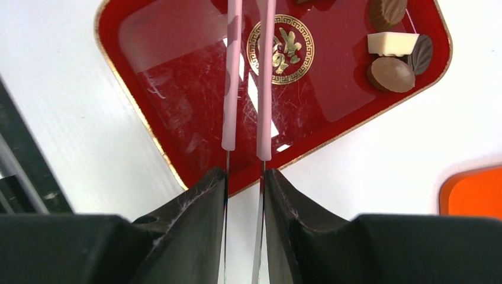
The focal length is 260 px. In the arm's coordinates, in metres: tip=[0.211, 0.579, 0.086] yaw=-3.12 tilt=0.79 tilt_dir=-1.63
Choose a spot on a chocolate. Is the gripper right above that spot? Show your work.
Chocolate: at (389, 73)
Spot straight below the gripper: (239, 155)
Gap right in the picture: about 0.116 m
Gap up in the picture: about 0.068 m
Picture right, in the arm's axes = (cos(yaw), sin(yaw)) = (cos(-3.12), sin(-3.12)) = (-1.000, -0.022)
Picture up, in the arm's axes = (-sin(yaw), cos(yaw)) = (0.022, -1.000)
Move = gap right * picture right + gap up * picture up = 0.116 * (-1.000, -0.022) + 0.068 * (0.022, -1.000) = (-0.115, -0.071) m
New position = tip + move = (0.211, 0.579) + (-0.115, -0.071) = (0.096, 0.508) m
Length of the move = sqrt((-0.115)^2 + (-0.071)^2) = 0.135 m
Lined up (within 0.02 m)? 0.135 >= 0.02, so no
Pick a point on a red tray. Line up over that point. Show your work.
Red tray: at (161, 36)
Spot straight below the gripper: (239, 155)
Gap right in the picture: about -0.062 m
Gap up in the picture: about 0.093 m
Picture right, in the arm's axes = (cos(yaw), sin(yaw)) = (cos(-3.12), sin(-3.12)) = (-1.000, -0.022)
Picture up, in the arm's axes = (-sin(yaw), cos(yaw)) = (0.022, -1.000)
Move = gap right * picture right + gap up * picture up = -0.062 * (-1.000, -0.022) + 0.093 * (0.022, -1.000) = (0.064, -0.092) m
New position = tip + move = (0.211, 0.579) + (0.064, -0.092) = (0.275, 0.487) m
Length of the move = sqrt(0.064^2 + (-0.092)^2) = 0.112 m
Lined up before the move (within 0.02 m)? 0.112 >= 0.02, so no
